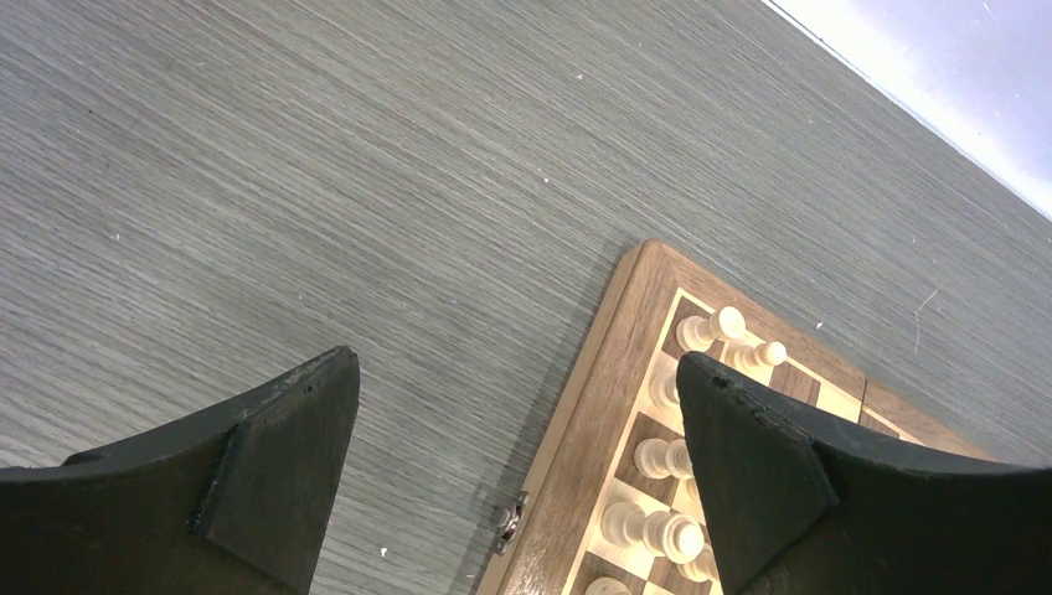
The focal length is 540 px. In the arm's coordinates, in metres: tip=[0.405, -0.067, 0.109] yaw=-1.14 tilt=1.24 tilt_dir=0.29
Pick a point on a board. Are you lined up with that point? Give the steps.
Board: pixel (557, 557)
Going straight down, the gripper lands at: (444, 408)
Error right in the image ≈ 0.042 m
Error up in the image ≈ -0.058 m
Image right, in the arm's axes = (cos(yaw), sin(yaw)) = (cos(-1.14), sin(-1.14)) = (0.418, -0.909)
Image up, in the arm's axes = (-sin(yaw), cos(yaw)) = (0.909, 0.418)
Move = error right × image right + error up × image up = 0.042 × (0.418, -0.909) + (-0.058) × (0.909, 0.418) = (-0.035, -0.062) m
New position = tip + move = (0.405, -0.067) + (-0.035, -0.062) = (0.370, -0.129) m
Length of the move = √((-0.035)² + (-0.062)²) = 0.071 m
Lined up (within 0.02 m)? 0.071 ≥ 0.02, so no
